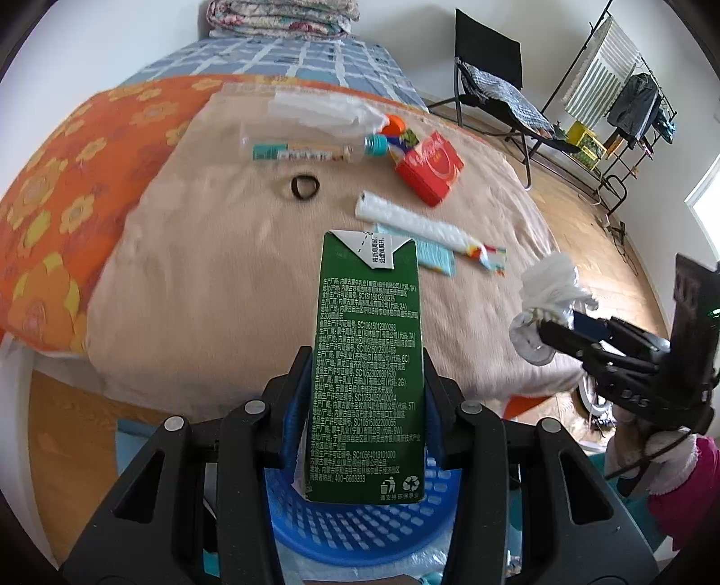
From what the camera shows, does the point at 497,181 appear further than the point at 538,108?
No

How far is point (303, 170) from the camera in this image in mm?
311

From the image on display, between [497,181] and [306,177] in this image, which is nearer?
[306,177]

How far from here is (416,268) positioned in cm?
11.2

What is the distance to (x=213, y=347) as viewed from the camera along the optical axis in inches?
7.56

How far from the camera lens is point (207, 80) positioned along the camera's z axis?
0.433 m

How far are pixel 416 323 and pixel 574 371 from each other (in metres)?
0.394

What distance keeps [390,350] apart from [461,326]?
199 millimetres

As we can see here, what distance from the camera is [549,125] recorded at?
997 millimetres

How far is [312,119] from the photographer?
0.269 meters

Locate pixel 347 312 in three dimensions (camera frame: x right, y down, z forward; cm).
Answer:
(-0.5, 1.0, 10.0)

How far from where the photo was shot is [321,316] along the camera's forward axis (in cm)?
9.9

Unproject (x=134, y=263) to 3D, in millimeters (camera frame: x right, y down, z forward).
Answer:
(-214, -20, 198)

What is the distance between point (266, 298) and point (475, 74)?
1514 millimetres

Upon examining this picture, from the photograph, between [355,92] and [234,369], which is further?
[355,92]

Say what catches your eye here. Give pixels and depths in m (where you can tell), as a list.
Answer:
- orange cap (396,124): 0.371 m
- white roll (410,223): 0.301 m
- blue plastic basket (351,522)
- clear bottle (302,151)
- tall green drink carton (369,360): 0.093 m
- folding chair (491,58)

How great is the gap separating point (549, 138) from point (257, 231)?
4.733 ft

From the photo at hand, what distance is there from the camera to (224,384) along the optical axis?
0.187 metres
